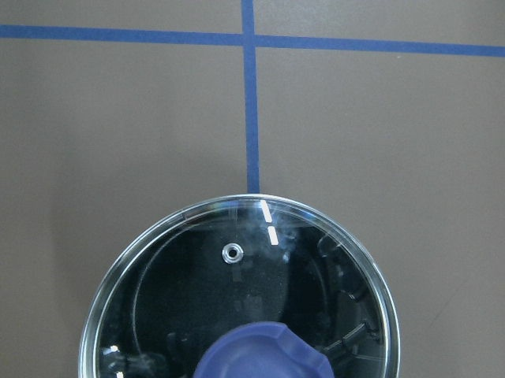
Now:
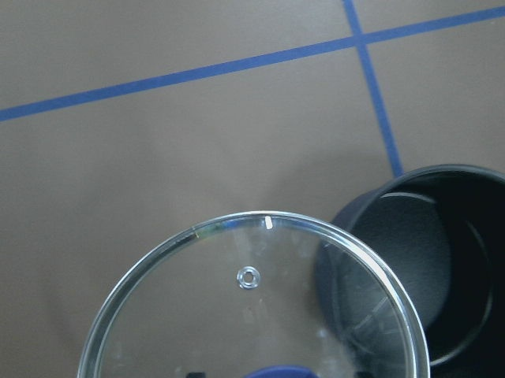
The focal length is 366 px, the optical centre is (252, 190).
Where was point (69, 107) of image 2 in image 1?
out of view
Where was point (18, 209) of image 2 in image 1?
out of view
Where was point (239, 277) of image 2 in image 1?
moved
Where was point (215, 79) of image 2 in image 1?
out of view
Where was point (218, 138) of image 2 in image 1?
out of view
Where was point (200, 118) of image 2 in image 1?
out of view
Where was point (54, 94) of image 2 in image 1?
out of view
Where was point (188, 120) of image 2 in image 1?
out of view
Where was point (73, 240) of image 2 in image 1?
out of view
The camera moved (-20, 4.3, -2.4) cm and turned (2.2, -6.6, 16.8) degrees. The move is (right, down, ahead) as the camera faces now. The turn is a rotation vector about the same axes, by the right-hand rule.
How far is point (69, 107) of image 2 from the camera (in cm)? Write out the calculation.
In image 1: out of view, so can't triangulate
Depth by eye ≈ 31.2 cm
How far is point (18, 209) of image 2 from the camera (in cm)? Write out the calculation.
In image 1: out of view, so can't triangulate
Depth by eye ≈ 30.2 cm
